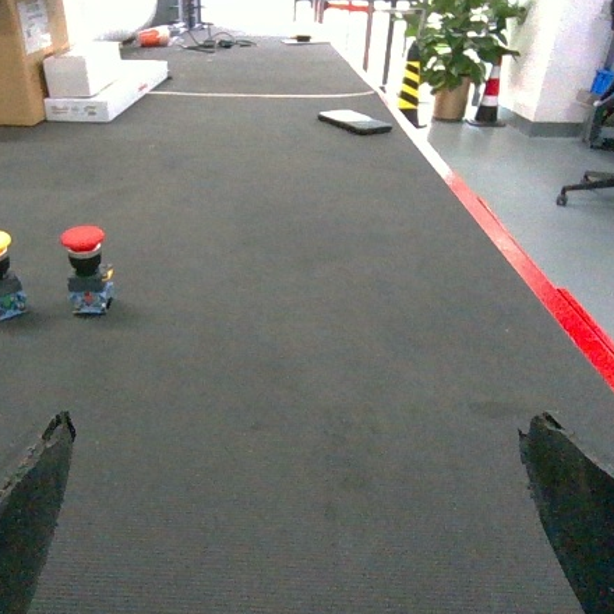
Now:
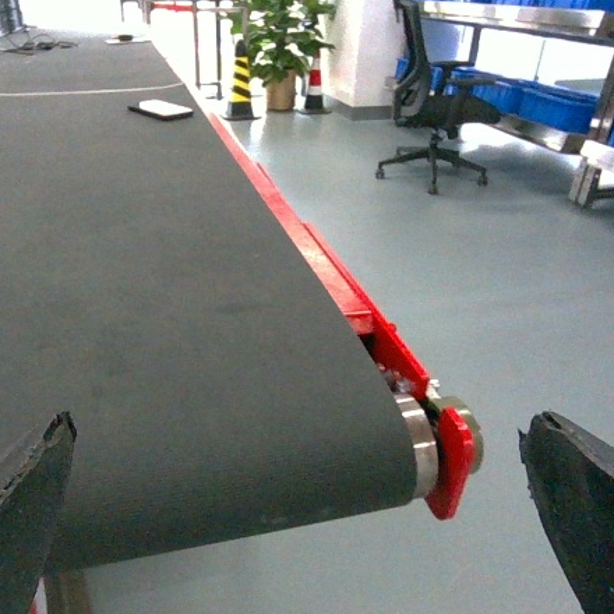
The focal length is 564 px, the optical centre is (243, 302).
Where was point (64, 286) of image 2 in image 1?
[274, 341]
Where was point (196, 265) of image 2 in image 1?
[429, 332]
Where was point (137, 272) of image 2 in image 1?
[358, 333]
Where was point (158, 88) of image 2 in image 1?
[346, 96]
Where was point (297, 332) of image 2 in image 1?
hidden
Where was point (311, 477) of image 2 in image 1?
out of view
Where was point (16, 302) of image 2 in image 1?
[221, 355]
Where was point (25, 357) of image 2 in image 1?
[238, 440]
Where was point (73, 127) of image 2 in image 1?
[262, 135]
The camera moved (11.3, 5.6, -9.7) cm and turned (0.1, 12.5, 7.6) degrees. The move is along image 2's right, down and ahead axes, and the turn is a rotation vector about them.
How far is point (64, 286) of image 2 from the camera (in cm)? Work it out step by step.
Same point in image 1: (274, 341)
Lens distortion: small
Corrected for the turn = (274, 341) rotated by (-0.1, -12.5, -7.6) degrees = (156, 346)
Disparity in x = 156 − 64 = 92 px
Pixels from centre = 156 − 243 = -87 px
Depth = (focal length × move right − pixels from centre × move ahead) ÷ disparity = (564 × 11.3 − (-87) × (-9.7)) ÷ 92 = (6373.2 − 843.9) ÷ 92 = 5529.3 ÷ 92 = 60.1 cm
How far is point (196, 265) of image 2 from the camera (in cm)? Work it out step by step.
Same point in image 1: (429, 332)
Lens distortion: small
Corrected for the turn = (429, 332) rotated by (-0.1, -12.5, -7.6) degrees = (302, 316)
Disparity in x = 302 − 196 = 106 px
Pixels from centre = 302 − 243 = 59 px
Depth = (focal length × move right − pixels from centre × move ahead) ÷ disparity = (564 × 11.3 − 59 × (-9.7)) ÷ 106 = (6373.2 − (-572.3)) ÷ 106 = 6945.5 ÷ 106 = 65.5 cm
